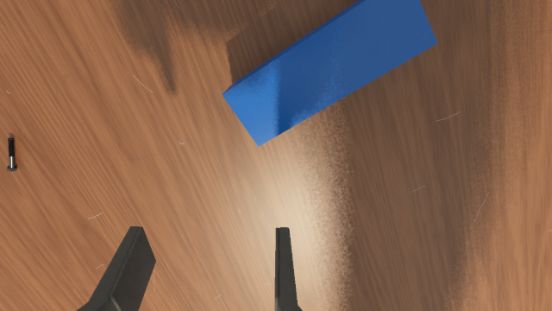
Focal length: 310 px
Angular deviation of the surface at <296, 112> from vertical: 90°
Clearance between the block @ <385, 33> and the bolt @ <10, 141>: 5.6 inches
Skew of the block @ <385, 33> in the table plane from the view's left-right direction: 33°
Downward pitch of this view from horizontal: 66°
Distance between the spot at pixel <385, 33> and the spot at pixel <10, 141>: 8.7 inches
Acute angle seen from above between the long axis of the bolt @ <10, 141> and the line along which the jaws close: 72°
